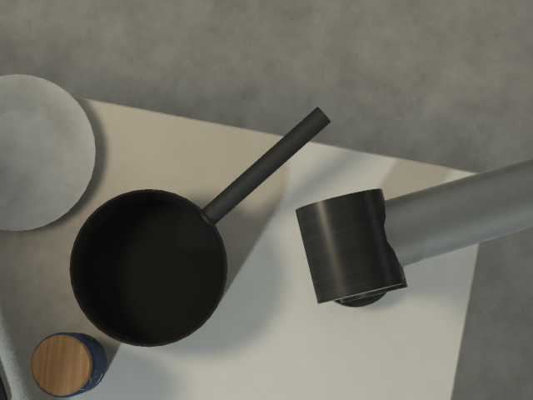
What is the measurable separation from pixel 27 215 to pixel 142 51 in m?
0.82

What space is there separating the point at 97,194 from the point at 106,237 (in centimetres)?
5.0

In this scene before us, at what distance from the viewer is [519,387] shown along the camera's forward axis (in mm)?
2489

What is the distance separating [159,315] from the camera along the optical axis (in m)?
1.76

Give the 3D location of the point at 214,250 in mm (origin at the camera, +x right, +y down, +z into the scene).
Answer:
(-59, 57, 1769)

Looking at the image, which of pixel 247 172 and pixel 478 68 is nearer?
pixel 247 172

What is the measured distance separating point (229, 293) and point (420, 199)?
1.916 ft

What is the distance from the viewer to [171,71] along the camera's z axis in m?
2.53

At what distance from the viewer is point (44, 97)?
1.77 metres

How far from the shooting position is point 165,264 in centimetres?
176.7

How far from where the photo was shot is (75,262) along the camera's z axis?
5.556ft

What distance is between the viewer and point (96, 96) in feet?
8.28

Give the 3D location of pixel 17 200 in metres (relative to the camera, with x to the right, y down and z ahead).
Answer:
(-0.283, 0.000, 1.770)

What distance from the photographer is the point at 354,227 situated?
1186 millimetres

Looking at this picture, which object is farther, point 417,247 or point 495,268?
point 495,268

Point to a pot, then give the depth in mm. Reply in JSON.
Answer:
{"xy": [165, 253], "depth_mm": 1768}

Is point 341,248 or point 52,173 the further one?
point 52,173

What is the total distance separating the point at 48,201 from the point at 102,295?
0.12 metres
